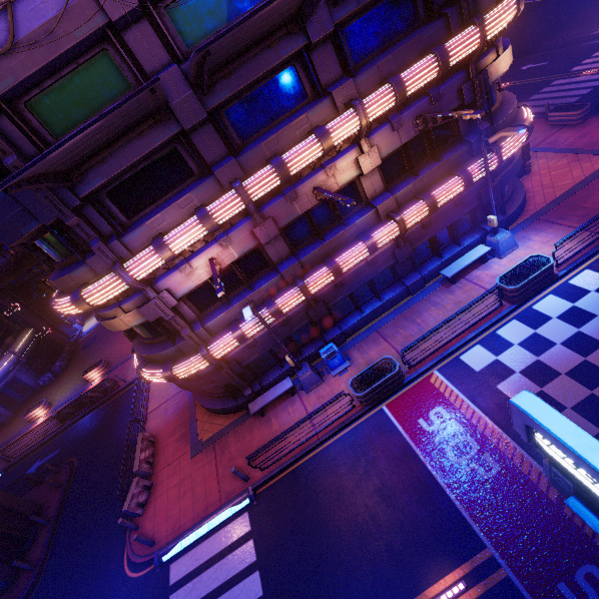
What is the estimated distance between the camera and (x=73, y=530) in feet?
54.5

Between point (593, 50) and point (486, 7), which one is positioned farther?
point (593, 50)

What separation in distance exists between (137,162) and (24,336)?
34661 mm

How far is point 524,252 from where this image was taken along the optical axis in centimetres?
1535

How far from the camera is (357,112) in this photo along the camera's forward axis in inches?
442

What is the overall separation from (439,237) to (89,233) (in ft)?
51.2

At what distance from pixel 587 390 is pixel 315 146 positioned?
1201 centimetres

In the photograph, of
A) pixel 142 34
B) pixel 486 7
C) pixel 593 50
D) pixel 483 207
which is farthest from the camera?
pixel 593 50

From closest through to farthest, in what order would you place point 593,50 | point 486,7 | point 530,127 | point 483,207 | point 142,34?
point 142,34
point 486,7
point 530,127
point 483,207
point 593,50

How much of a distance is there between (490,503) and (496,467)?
42.8 inches

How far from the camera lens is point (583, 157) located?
59.9 feet

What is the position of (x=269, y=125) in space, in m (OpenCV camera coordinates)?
(-1.09, -6.34, 11.81)

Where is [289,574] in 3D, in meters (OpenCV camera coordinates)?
(-0.32, 9.13, 10.49)

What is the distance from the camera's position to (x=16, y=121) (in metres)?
9.56

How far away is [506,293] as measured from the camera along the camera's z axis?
13642 mm

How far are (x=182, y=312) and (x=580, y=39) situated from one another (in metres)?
43.2

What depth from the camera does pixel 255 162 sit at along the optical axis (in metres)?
11.7

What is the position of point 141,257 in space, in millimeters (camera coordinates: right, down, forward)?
(-5473, -1432, 11071)

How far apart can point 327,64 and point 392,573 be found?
54.3ft

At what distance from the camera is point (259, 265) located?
1426 centimetres

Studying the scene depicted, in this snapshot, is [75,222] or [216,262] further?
[216,262]

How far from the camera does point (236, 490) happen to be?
1348 cm

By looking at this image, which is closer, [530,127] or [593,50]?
[530,127]
